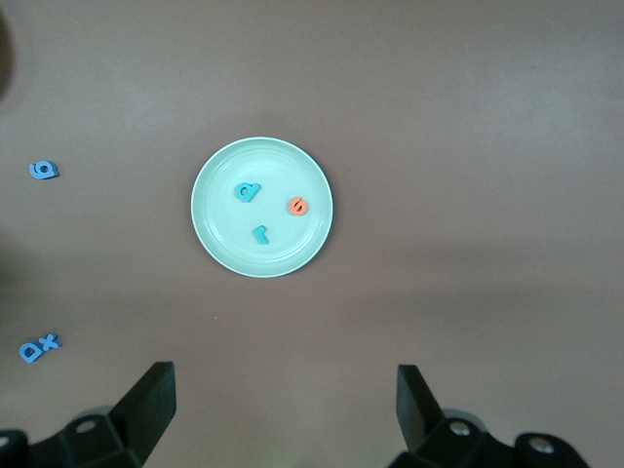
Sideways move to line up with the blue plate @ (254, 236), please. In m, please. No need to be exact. Left 0.07 meters.
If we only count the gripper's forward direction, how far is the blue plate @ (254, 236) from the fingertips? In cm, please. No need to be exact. About 40 centimeters.
